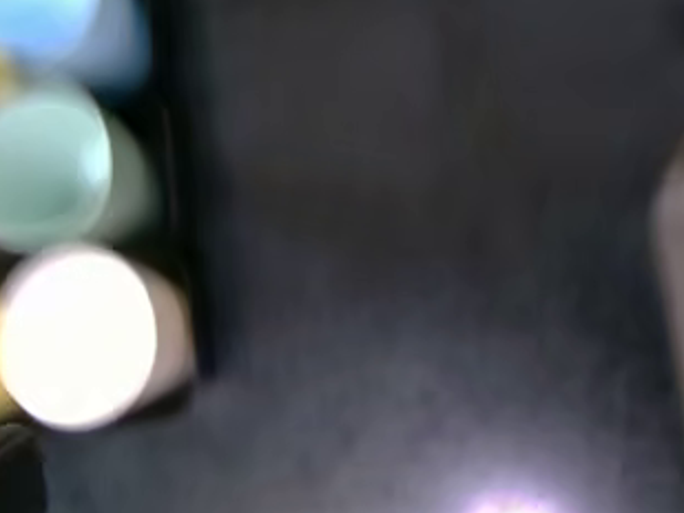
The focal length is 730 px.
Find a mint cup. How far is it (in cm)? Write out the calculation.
Location: (54, 175)
Edge pixels: (17, 96), (78, 238)
Span in pixels = √((78 − 17)² + (238 − 96)²) = 155 px
Actual span ≈ 7.4 cm
Distance = focal length × actual span ÷ span in pixels = 730 × 7.4 ÷ 155 = 34.9 cm
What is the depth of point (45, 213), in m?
0.333
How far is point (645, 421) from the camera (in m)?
0.377
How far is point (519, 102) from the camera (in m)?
0.406
